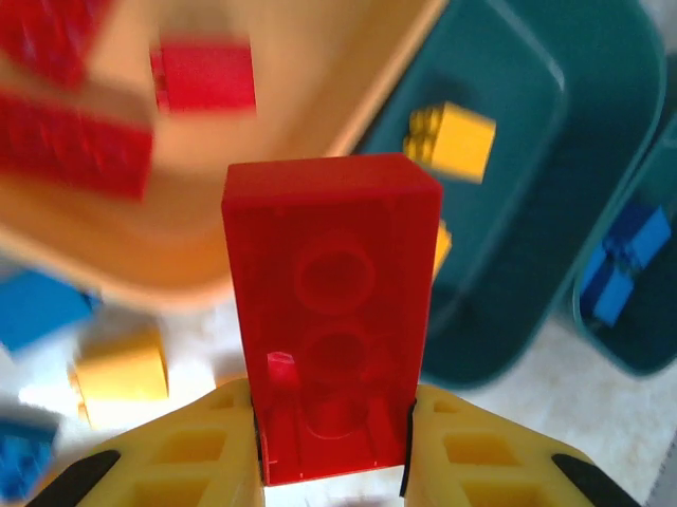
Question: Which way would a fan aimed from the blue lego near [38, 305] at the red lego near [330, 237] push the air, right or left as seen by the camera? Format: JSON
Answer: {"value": "right"}

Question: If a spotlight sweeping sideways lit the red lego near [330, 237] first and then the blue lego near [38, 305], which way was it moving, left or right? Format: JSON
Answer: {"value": "left"}

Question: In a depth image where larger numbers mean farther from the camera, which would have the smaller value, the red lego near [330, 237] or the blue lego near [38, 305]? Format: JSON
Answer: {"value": "the red lego"}

